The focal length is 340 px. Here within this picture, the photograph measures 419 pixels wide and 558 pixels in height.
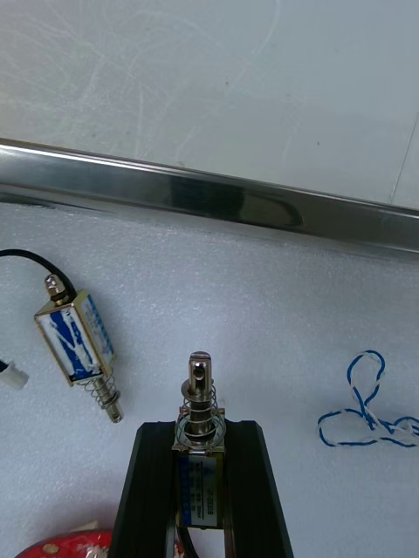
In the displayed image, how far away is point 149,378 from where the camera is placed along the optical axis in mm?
137

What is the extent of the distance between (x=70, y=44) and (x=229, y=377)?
0.430ft

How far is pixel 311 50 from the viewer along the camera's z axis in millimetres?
111

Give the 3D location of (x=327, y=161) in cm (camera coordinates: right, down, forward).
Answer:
(4.4, -3.8, 12.0)

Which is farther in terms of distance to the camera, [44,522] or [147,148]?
[44,522]

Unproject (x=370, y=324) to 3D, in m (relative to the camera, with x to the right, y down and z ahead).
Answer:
(0.065, 0.021, 0.131)

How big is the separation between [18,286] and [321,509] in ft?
0.530

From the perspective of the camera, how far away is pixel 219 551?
15.9 centimetres

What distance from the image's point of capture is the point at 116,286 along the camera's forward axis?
128mm

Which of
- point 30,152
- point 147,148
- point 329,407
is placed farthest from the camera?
point 329,407

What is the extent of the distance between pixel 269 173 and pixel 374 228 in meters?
0.040

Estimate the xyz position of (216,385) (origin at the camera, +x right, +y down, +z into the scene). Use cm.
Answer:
(0.6, 4.6, 13.8)

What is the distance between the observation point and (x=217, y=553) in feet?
0.523

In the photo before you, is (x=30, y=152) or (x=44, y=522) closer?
(x=30, y=152)

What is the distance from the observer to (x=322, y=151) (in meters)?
0.119

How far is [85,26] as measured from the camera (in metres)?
0.110

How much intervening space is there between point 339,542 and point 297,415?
0.073 meters

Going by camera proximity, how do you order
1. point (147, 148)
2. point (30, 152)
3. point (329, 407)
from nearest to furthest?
point (30, 152)
point (147, 148)
point (329, 407)

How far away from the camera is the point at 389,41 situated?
0.364 ft

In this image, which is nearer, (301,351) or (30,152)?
(30,152)

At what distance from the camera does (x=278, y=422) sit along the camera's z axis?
142 millimetres

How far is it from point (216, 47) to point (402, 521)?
21.0 centimetres

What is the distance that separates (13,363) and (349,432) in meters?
0.141
